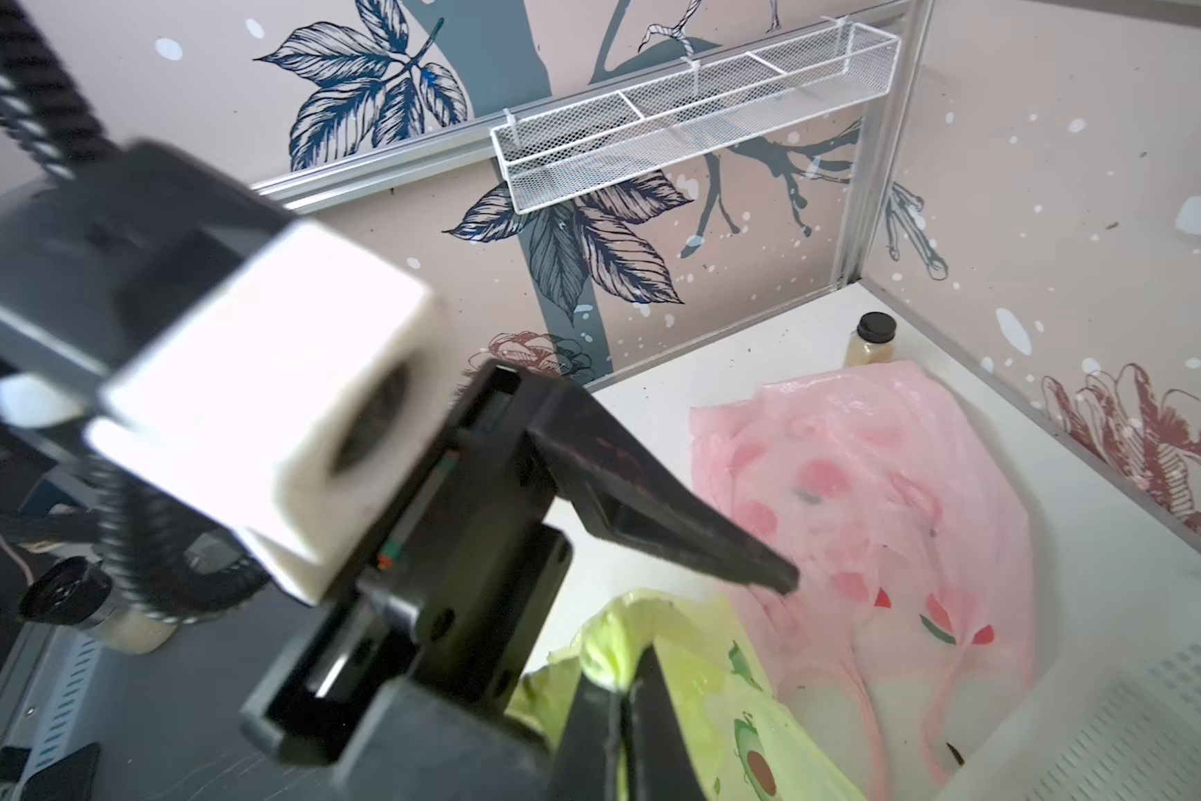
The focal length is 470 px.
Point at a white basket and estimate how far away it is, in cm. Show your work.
Pixel: (583, 146)
Edges: (500, 168), (899, 48)
Apparent size = sqrt((899 - 500)^2 + (168 - 48)^2) = 417 px
True size: about 45.1 cm
Distance from the camera = focal length * true size / apparent size = 470 * 45.1 / 417 = 50.8 cm
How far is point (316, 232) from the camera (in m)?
0.067
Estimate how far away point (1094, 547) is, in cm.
48.2
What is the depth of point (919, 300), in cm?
74.2
